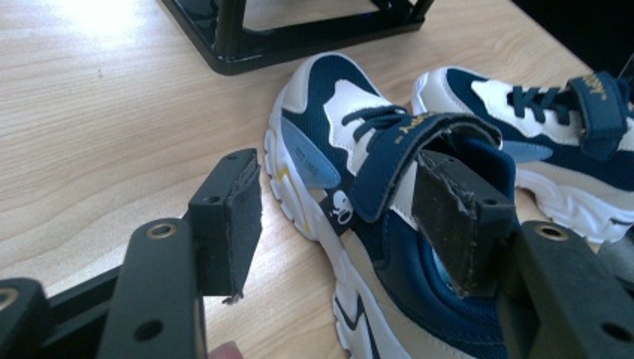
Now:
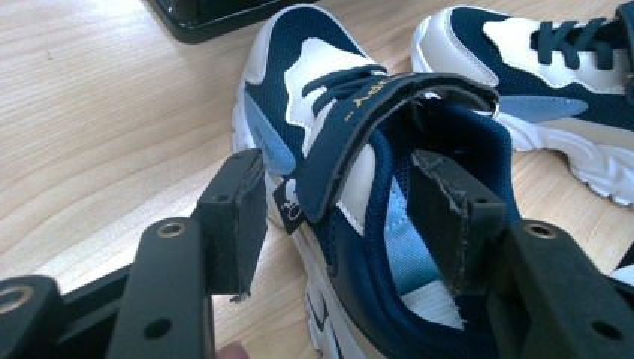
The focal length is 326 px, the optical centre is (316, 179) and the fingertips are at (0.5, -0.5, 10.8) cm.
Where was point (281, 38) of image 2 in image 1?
[318, 77]
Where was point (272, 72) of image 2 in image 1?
[313, 104]
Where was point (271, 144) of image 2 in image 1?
[316, 162]
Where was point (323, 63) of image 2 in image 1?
[355, 100]
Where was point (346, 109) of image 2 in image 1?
[393, 135]
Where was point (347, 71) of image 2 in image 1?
[375, 108]
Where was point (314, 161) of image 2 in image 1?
[368, 173]
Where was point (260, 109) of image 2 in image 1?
[304, 134]
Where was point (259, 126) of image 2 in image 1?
[302, 148]
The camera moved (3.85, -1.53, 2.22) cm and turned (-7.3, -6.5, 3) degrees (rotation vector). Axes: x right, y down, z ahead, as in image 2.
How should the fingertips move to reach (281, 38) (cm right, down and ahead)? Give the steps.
Match in image 1: (318, 77)
Lens distortion: small
Corrected for the turn = (318, 77) rotated by (7.3, 6.5, -3) degrees = (349, 27)
Shift in x = 349 − 281 = 68 px
Pixels from centre = 349 − 316 = 33 px
Depth = (focal length × move right − pixels from centre × move ahead) / shift = (326 × 3.85 − 33 × 2.22) / 68 = (1255.1 − 73.26) / 68 = 1181.84 / 68 = 17.4 cm
Right of the camera = (x − centre x) × depth / focal length = (281 − 316) × 17.4 / 326 = -1.9 cm
Down from the camera = (y − centre y) × depth / focal length = (38 − 179) × 17.4 / 326 = -7.5 cm
From the fingertips = (right, down, depth) − fingertips = (-1.9, -7.5, 17.4) − (0.5, -0.5, 10.8) = (-2.4, -7.0, 6.6) cm
Between the fingers? no
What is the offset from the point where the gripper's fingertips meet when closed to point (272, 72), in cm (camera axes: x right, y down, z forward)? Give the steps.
Match in image 1: (313, 104)
Lens distortion: small
Corrected for the turn = (313, 104) rotated by (7.3, 6.5, -3) degrees = (346, 57)
Shift in x = 346 − 272 = 74 px
Pixels from centre = 346 − 316 = 30 px
Depth = (focal length × move right − pixels from centre × move ahead) / shift = (326 × 3.85 − 30 × 2.22) / 74 = (1255.1 − 66.6) / 74 = 1188.5 / 74 = 16.1 cm
Right of the camera = (x − centre x) × depth / focal length = (272 − 316) × 16.1 / 326 = -2.2 cm
Down from the camera = (y − centre y) × depth / focal length = (72 − 179) × 16.1 / 326 = -5.3 cm
From the fingertips = (right, down, depth) − fingertips = (-2.2, -5.3, 16.1) − (0.5, -0.5, 10.8) = (-2.7, -4.8, 5.3) cm
Between the fingers? no
